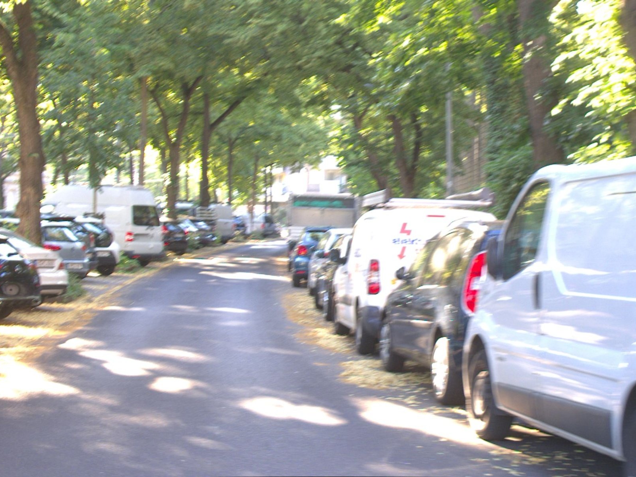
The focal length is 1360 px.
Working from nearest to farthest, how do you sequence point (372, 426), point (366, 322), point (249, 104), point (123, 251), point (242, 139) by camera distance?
point (372, 426)
point (366, 322)
point (123, 251)
point (249, 104)
point (242, 139)

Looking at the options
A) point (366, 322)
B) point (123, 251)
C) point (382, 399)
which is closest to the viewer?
point (382, 399)

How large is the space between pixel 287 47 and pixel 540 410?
1751 inches

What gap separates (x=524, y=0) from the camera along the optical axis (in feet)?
90.5

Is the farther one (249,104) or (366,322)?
(249,104)

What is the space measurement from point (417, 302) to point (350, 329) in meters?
5.60

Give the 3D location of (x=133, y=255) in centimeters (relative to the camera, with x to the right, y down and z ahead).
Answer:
(-488, 45, 3598)

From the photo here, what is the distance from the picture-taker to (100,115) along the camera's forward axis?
38.0 m

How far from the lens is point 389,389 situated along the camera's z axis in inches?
524

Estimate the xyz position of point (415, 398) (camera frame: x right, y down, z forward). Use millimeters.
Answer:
(918, 1486, 12756)

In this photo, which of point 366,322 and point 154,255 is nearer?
point 366,322

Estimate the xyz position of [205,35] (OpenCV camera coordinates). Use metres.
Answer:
(-3.77, -6.77, 45.65)

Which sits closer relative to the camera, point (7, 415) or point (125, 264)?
point (7, 415)

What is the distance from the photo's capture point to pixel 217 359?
53.2 feet

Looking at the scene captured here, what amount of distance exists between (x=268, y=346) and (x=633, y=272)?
10939 millimetres

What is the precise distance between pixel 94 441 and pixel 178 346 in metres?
7.97

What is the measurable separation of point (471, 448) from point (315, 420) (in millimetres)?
1601

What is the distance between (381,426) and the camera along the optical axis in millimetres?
10897

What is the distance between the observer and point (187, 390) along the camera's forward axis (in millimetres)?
13068

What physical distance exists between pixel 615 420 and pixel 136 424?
4655 millimetres

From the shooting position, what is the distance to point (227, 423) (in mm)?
10978

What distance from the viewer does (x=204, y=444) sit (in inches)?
388

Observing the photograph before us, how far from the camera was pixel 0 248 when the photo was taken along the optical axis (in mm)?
20474
